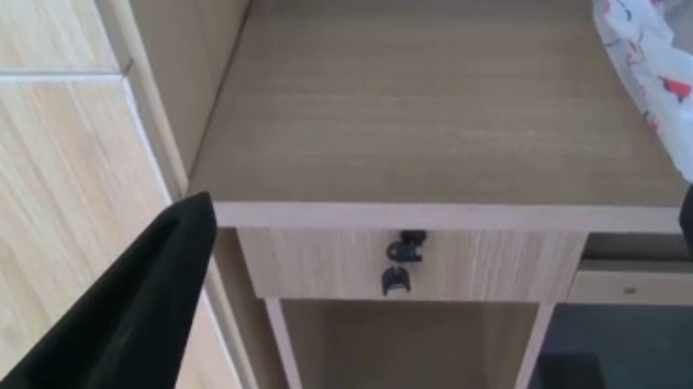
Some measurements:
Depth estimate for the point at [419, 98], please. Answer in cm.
54.0 cm
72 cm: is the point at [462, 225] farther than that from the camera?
no
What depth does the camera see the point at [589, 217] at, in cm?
44.8 cm
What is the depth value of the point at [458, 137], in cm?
50.3 cm
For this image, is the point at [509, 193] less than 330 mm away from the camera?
no
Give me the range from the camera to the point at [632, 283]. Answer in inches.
20.8 in
